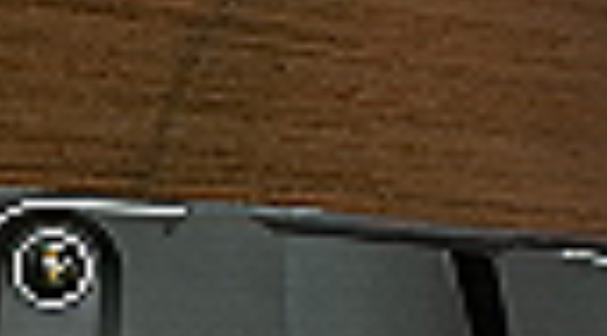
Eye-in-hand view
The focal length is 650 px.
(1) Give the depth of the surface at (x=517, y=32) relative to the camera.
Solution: 110.4 cm
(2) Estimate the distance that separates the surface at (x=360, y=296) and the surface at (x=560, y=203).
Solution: 56.2 cm
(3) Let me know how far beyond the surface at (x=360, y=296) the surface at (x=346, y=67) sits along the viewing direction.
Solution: 41.0 cm
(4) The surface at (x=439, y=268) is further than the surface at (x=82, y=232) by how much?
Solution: 14.5 cm
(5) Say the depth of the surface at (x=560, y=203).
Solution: 99.7 cm
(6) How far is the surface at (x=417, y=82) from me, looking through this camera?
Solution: 99.1 cm
